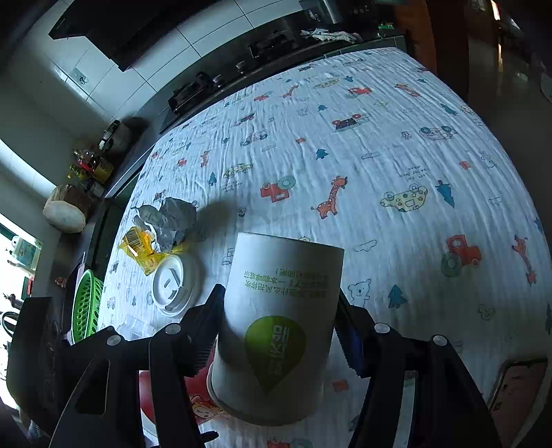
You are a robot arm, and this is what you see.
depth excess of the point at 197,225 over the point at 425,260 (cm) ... 14.7
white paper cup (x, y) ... 276,331
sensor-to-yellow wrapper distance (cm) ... 26.4
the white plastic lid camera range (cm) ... 24.0
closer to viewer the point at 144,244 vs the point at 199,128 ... point at 144,244
